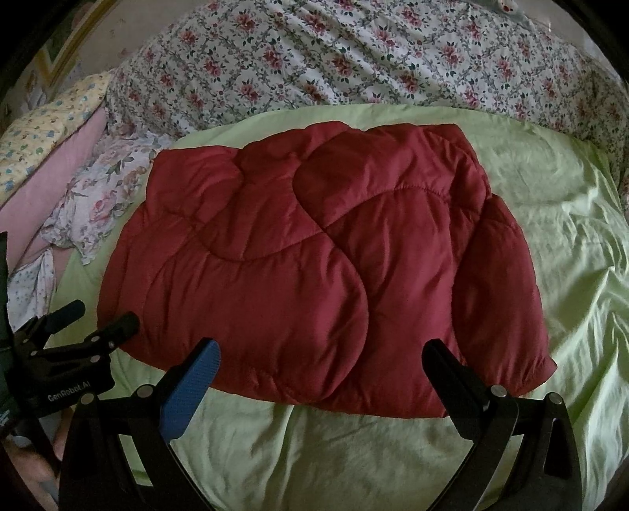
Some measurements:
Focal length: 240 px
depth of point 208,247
193 mm
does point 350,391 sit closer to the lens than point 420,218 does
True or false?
true
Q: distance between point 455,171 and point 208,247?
244 mm
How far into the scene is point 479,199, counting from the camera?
176 mm
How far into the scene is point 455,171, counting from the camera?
197 mm
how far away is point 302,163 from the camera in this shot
230 mm
